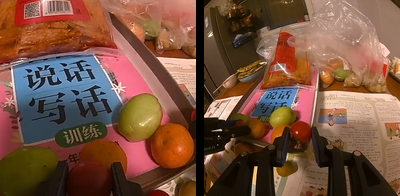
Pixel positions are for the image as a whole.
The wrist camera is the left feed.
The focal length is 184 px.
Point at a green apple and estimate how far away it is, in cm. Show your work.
Pixel: (139, 116)
Edge pixels: (124, 103), (155, 130)
Span in the image = √((155 - 124)² + (130 - 103)²) = 41 px
Physical span ≈ 3.8 cm
Distance = focal length × physical span / span in the image = 184 × 3.8 / 41 = 17.1 cm
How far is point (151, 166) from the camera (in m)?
0.17
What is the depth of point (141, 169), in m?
0.16
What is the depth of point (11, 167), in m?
0.11
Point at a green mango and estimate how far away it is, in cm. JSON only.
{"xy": [23, 172], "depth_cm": 10.9}
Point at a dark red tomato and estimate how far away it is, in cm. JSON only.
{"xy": [89, 185], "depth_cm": 10.1}
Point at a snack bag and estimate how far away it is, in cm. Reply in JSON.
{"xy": [47, 5], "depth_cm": 18.3}
